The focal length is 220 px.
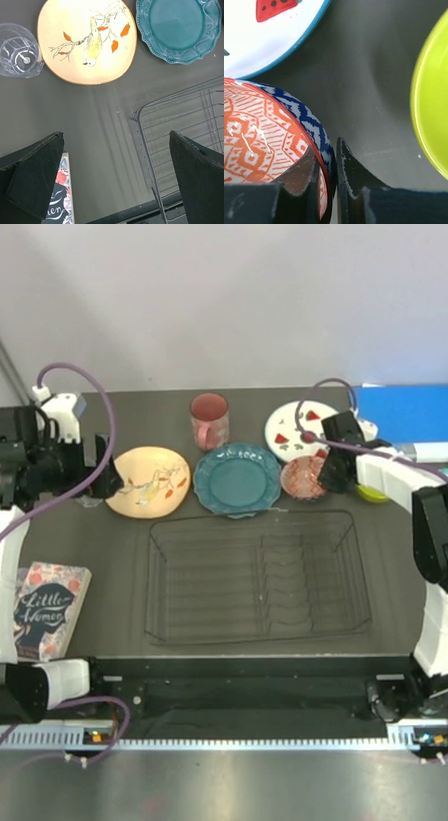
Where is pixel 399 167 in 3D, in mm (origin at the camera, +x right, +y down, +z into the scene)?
(52, 45, 173)

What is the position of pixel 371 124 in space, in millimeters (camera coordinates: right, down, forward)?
(28, 10, 166)

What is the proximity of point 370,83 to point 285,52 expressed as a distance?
2.49 inches

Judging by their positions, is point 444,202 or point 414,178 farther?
point 414,178

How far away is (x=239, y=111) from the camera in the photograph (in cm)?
15.1

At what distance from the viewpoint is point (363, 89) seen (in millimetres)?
159

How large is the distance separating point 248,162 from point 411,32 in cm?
14.8

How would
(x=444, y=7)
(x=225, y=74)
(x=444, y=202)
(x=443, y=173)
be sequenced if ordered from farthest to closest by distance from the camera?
(x=225, y=74)
(x=444, y=7)
(x=443, y=173)
(x=444, y=202)

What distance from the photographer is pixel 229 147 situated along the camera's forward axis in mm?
158

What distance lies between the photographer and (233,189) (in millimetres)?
33

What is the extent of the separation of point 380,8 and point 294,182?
121mm

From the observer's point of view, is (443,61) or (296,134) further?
(296,134)

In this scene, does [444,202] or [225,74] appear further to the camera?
[225,74]

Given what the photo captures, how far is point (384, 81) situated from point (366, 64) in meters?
0.018

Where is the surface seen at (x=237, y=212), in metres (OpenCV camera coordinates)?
(-0.014, 0.015, 0.031)

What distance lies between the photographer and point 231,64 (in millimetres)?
158

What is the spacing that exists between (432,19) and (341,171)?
4.46 inches

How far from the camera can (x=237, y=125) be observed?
155mm

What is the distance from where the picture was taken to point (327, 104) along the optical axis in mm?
167

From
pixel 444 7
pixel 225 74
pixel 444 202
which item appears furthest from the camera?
pixel 225 74

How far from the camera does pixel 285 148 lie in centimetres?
16.0

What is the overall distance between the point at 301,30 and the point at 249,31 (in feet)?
0.132

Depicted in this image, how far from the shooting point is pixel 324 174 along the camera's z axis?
0.106m
